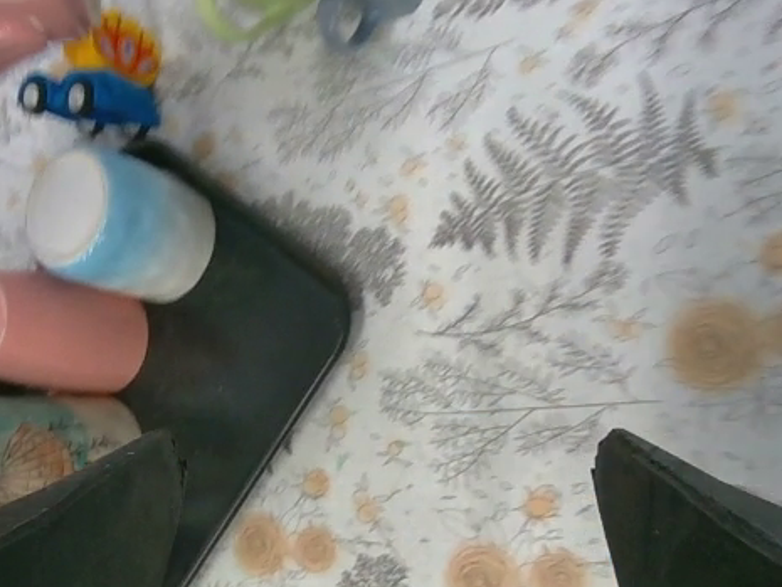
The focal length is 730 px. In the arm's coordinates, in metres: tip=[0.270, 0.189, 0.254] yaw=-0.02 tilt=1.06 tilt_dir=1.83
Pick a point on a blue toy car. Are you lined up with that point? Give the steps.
Blue toy car: pixel (93, 98)
Going straight down, the gripper lands at: (612, 446)
Offset right in the image ≈ -0.318 m
Offset up in the image ≈ 0.234 m
Image right, in the arm's axes = (cos(yaw), sin(yaw)) = (cos(-0.02), sin(-0.02)) = (1.000, -0.020)
Image up, in the arm's axes = (-sin(yaw), cos(yaw)) = (0.020, 1.000)
Move = offset right · image right + offset up · image up = -0.318 · (1.000, -0.020) + 0.234 · (0.020, 1.000) = (-0.313, 0.240) m
Target = tip + move = (0.270, 0.189) + (-0.313, 0.240) = (-0.043, 0.429) m
Distance to move = √((-0.313)² + 0.240²) = 0.394 m
Lined up (within 0.02 m)? 0.394 ≥ 0.02, so no
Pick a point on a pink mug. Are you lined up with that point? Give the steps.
Pink mug: pixel (49, 333)
Going straight down, the gripper lands at: (612, 446)
Offset right in the image ≈ -0.320 m
Offset up in the image ≈ 0.071 m
Image right, in the arm's axes = (cos(yaw), sin(yaw)) = (cos(-0.02), sin(-0.02)) = (1.000, -0.020)
Image up, in the arm's axes = (-sin(yaw), cos(yaw)) = (0.020, 1.000)
Move = offset right · image right + offset up · image up = -0.320 · (1.000, -0.020) + 0.071 · (0.020, 1.000) = (-0.319, 0.077) m
Target = tip + move = (0.270, 0.189) + (-0.319, 0.077) = (-0.049, 0.266) m
Distance to move = √((-0.319)² + 0.077²) = 0.328 m
Lined up (within 0.02 m)? 0.328 ≥ 0.02, so no
